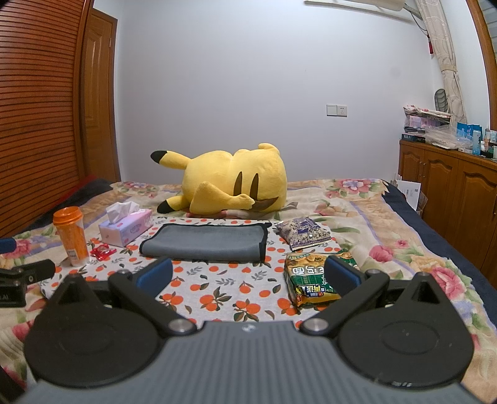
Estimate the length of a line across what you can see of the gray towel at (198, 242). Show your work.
Physical size ≈ 30.8 cm
Edge pixels: (141, 243), (266, 242)
Size in pixels = sqrt((266 - 141)^2 + (243 - 242)^2) = 125 px
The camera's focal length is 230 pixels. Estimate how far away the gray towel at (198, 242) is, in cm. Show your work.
Distance from the camera = focal length * physical size / size in pixels = 230 * 30.8 / 125 = 56.7 cm
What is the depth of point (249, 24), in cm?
148.0
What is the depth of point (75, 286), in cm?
6.4
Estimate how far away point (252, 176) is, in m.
0.773
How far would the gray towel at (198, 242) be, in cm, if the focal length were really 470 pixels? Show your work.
Distance from the camera = focal length * physical size / size in pixels = 470 * 30.8 / 125 = 115.8 cm
